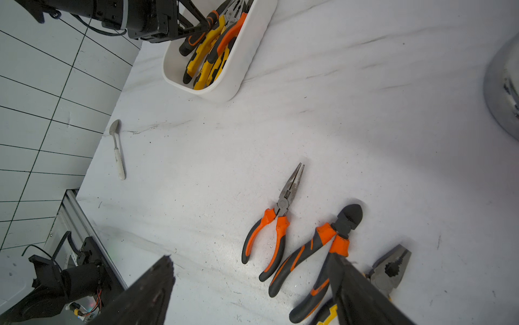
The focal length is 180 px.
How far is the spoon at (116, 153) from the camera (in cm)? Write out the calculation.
Physical span ≈ 15.6 cm
Opposite edges: (114, 121), (119, 177)
Span in the image = √((119 - 114)² + (177 - 121)²) = 56 px
Distance = focal length × physical span / span in the image = 180 × 15.6 / 56 = 50.1 cm
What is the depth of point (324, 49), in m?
0.284
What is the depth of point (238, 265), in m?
0.287
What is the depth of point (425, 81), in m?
0.222
